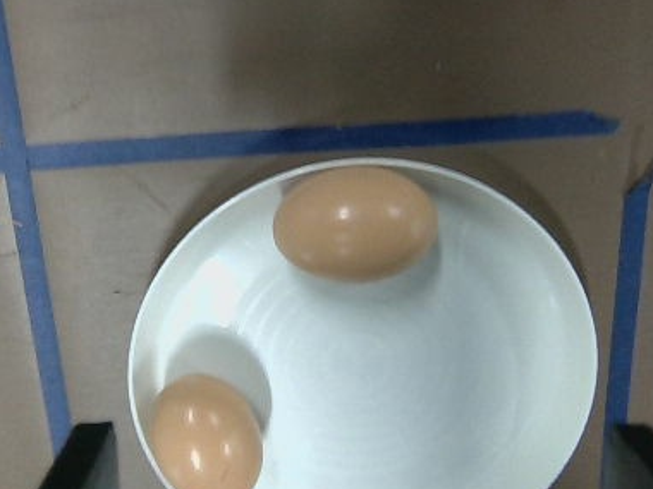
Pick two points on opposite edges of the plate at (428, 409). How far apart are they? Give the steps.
Physical span ≈ 18.6 cm
Edges: (128, 366), (597, 366)
Span in the image = 597 − 128 = 469 px
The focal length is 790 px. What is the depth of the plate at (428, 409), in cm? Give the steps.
Depth = focal length × physical span ÷ span in the image = 790 × 18.6 ÷ 469 = 31.3 cm
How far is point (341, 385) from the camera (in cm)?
33.2
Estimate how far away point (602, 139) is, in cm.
30.6
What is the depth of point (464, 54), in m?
0.296
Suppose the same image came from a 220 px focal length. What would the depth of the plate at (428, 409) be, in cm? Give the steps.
Depth = focal length × physical span ÷ span in the image = 220 × 18.6 ÷ 469 = 8.7 cm
